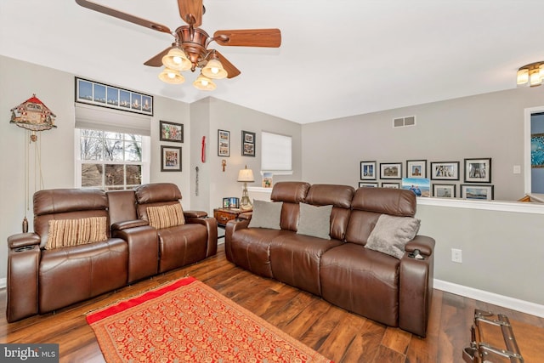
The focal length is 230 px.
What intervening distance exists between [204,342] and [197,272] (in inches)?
52.5

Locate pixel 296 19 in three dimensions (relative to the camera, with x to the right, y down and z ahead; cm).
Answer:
(21, -143, 203)

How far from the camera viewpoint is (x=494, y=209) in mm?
2271

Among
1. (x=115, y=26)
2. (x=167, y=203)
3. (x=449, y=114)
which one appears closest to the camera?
(x=115, y=26)

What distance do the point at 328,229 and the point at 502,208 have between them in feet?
5.52

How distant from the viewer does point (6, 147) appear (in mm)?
2650

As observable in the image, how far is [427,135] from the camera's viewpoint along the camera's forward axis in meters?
4.44

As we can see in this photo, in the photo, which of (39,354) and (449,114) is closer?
(39,354)

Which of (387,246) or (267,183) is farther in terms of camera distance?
(267,183)

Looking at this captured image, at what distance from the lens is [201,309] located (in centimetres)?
213

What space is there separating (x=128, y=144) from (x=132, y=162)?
30 cm

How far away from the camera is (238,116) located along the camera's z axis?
452cm

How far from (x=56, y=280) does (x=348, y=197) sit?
10.1ft

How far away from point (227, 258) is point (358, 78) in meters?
3.21

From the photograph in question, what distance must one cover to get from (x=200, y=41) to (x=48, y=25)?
1.63 meters

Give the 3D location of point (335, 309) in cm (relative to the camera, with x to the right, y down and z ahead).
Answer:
(60, 121, 219)

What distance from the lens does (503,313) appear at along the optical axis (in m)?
2.13

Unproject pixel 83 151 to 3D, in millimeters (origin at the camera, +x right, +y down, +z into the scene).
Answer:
(-2664, -421, 3258)

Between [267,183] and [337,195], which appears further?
[267,183]

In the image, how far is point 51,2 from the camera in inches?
72.6

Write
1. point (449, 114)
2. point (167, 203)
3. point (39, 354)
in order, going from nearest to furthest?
1. point (39, 354)
2. point (167, 203)
3. point (449, 114)

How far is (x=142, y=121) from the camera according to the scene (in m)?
3.77

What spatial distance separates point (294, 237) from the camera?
8.91ft
